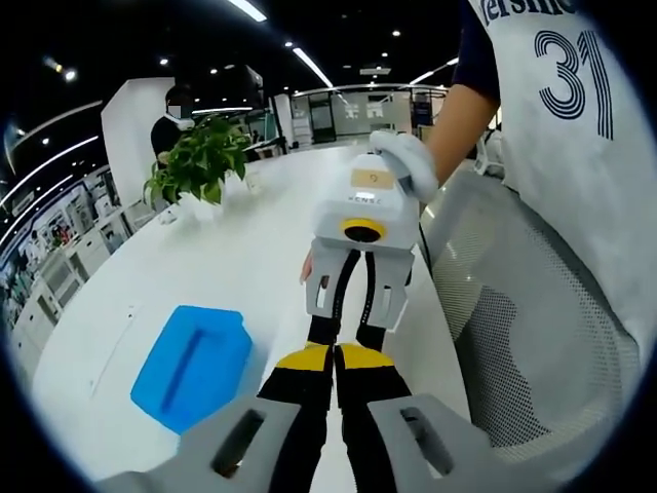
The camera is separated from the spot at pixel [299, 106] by 200.2 inches.
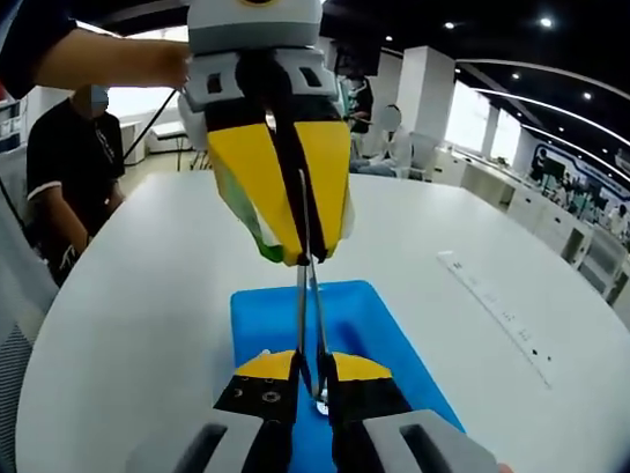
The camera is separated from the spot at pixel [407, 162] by 85.0 inches.
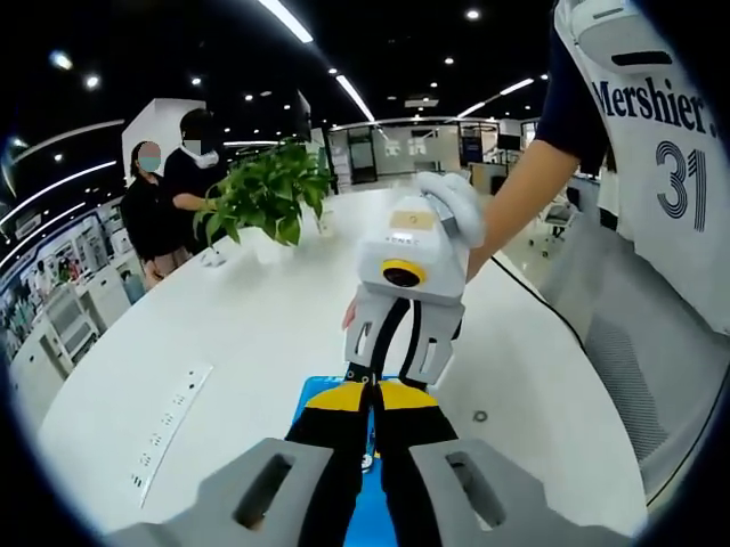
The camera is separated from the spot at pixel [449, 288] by 5.8 inches.
